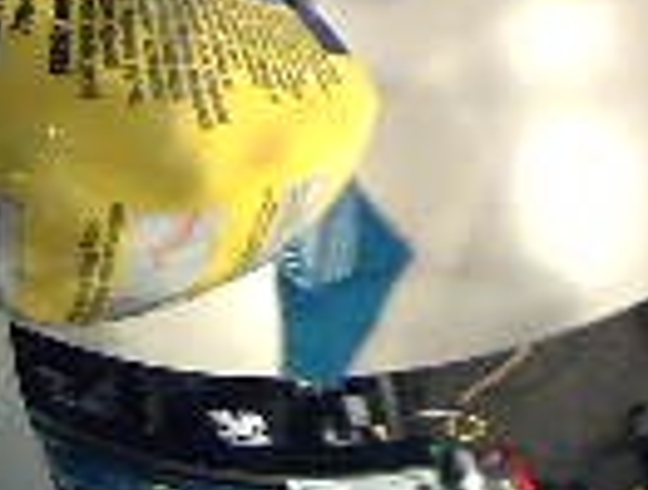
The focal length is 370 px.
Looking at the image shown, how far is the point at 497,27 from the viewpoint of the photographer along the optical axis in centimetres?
28.0

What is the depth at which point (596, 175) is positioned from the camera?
0.315m

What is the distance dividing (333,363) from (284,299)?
0.080 metres

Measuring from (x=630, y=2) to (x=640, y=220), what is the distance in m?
0.240

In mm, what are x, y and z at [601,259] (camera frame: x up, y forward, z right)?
(-45, 341, 268)

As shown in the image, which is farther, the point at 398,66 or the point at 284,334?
the point at 284,334

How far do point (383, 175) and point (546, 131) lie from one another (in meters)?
0.160

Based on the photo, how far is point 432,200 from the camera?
0.337m

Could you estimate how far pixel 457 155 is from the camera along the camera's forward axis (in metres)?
0.323

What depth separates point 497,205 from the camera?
13.10 inches

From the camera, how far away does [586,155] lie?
0.310m

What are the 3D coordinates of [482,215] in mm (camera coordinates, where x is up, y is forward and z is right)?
(19, 337, 141)

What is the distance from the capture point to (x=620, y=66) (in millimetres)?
277

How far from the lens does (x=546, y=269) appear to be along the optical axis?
348 mm

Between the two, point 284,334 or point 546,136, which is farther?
point 284,334

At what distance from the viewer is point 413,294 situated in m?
0.366

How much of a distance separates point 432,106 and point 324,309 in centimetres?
20.8

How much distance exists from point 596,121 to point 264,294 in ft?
1.168

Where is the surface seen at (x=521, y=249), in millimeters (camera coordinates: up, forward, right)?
(-18, 344, 180)

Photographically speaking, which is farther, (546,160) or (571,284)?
(571,284)

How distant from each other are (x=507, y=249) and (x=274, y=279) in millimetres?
212
